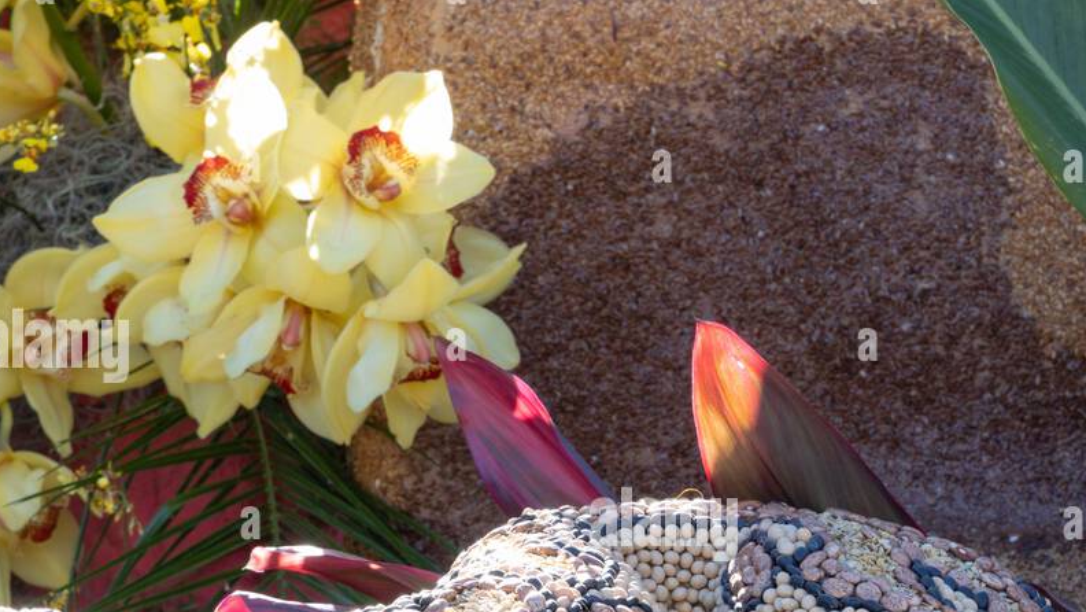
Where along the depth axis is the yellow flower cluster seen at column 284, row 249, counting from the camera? 4.0 ft
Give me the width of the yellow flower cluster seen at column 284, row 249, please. 0.8 ft
